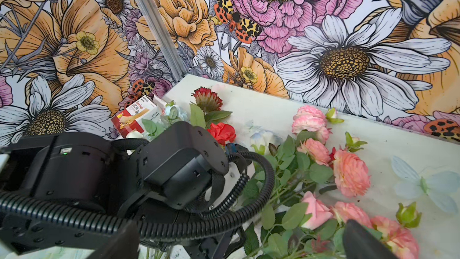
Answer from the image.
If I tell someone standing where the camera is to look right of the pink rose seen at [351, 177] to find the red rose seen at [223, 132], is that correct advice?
no
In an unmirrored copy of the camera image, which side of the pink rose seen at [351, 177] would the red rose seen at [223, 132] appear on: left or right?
left
